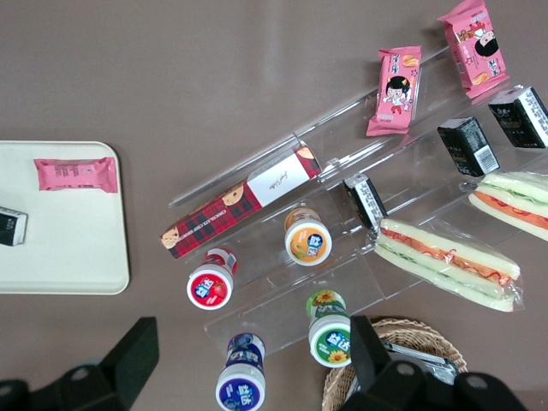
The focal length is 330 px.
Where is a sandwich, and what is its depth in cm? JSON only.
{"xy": [461, 265], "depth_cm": 33.8}
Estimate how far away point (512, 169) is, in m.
0.44
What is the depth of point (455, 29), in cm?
43.3
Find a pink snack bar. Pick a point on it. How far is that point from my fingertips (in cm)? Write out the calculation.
Where the fingertips would meet: at (257, 319), depth ≈ 15.5 cm
Pink snack bar: at (392, 117), depth ≈ 45.9 cm
Forward = object depth - fingertip depth = 45.9 - 15.5 = 30.4 cm
Right of the fingertips ≈ 17.0 cm
Down from the fingertips ≈ -17.7 cm
Straight-line distance = √(forward² + right² + down²) = √(30.4² + 17.0² + (-17.7)²) = 39.1 cm
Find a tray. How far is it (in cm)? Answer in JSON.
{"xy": [73, 253], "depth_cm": 57.0}
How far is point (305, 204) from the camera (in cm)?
51.1
